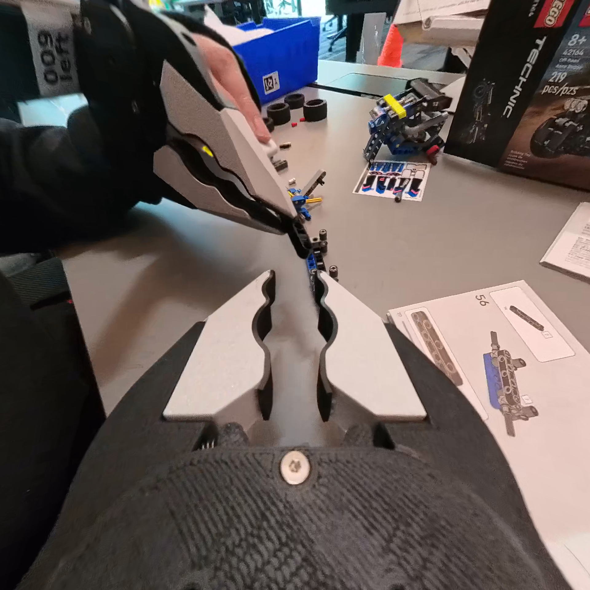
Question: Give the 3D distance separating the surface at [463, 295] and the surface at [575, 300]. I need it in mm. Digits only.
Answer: 79

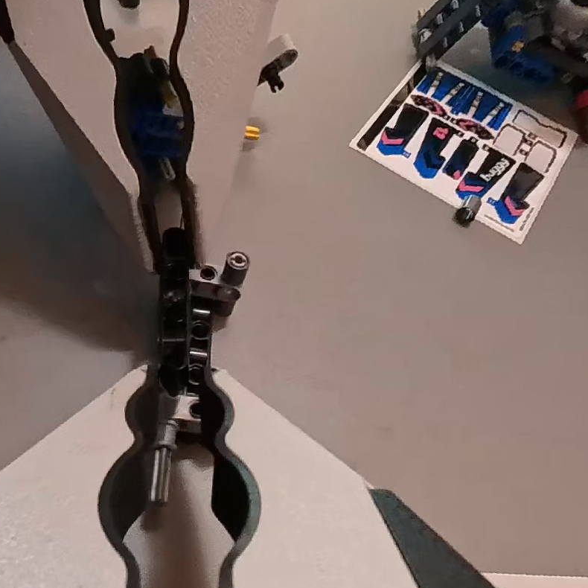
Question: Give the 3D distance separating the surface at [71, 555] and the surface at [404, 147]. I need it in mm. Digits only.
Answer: 243

